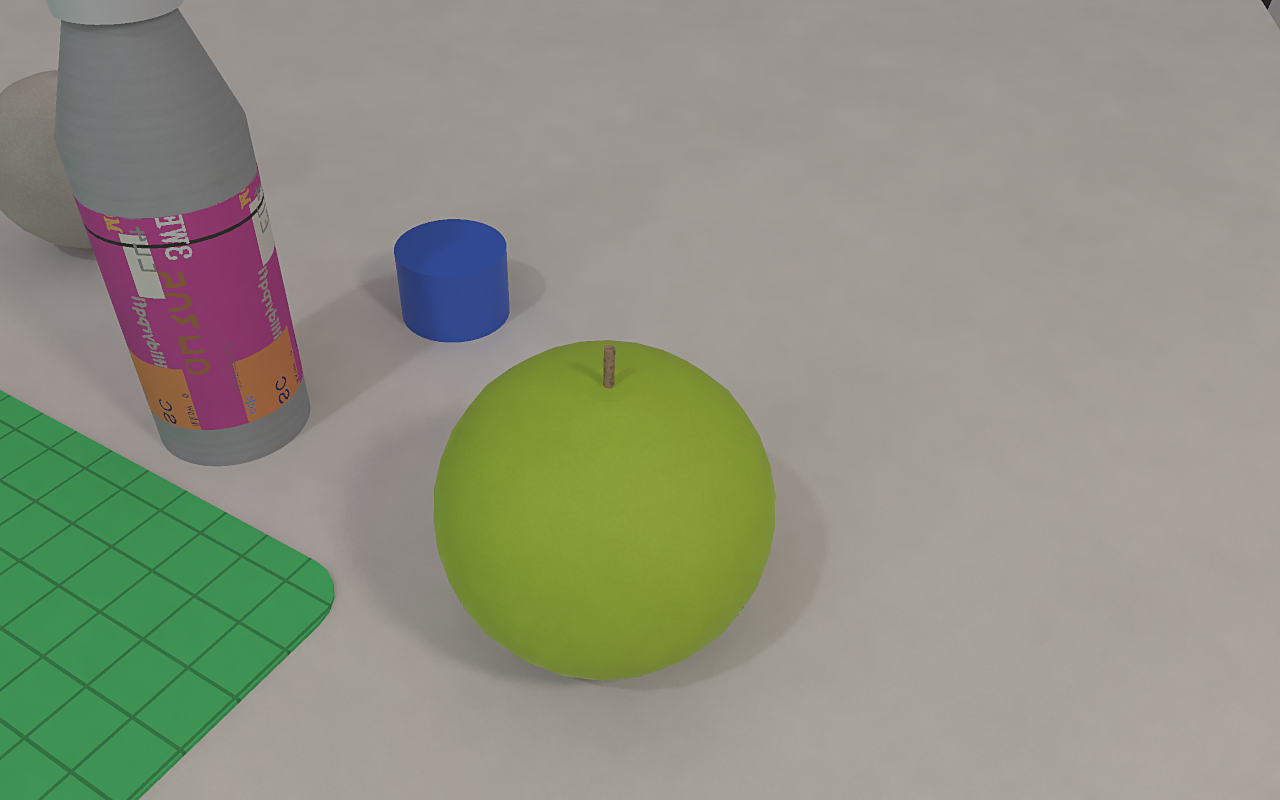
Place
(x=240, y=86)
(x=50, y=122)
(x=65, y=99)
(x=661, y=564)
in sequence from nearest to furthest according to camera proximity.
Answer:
(x=661, y=564) → (x=65, y=99) → (x=50, y=122) → (x=240, y=86)

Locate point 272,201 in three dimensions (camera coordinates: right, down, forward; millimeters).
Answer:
(-160, -87, 434)

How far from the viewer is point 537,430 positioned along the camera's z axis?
0.215 metres

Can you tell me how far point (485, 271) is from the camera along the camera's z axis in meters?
0.349

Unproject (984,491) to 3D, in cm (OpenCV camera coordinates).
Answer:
(10.8, 2.9, 31.3)

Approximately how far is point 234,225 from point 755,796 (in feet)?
0.646

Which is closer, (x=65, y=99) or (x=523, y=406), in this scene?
(x=523, y=406)

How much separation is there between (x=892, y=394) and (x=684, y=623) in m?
0.161

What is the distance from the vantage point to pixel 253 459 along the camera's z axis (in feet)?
1.016

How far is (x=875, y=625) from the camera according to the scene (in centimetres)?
27.1

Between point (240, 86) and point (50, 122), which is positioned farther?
point (240, 86)

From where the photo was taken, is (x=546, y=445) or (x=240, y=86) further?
(x=240, y=86)

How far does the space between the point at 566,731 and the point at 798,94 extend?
0.409 m

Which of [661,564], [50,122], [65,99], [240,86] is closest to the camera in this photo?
[661,564]

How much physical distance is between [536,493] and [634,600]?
31 mm

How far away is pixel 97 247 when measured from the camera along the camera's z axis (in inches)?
10.39

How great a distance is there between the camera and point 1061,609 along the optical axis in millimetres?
278

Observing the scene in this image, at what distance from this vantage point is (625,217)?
436 mm

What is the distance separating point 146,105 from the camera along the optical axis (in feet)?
0.787

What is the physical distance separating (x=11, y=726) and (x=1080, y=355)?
0.353 m

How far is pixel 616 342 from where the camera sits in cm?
24.5

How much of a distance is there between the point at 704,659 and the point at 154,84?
197mm

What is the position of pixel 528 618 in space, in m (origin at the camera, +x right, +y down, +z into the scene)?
(-0.024, 0.047, 0.215)
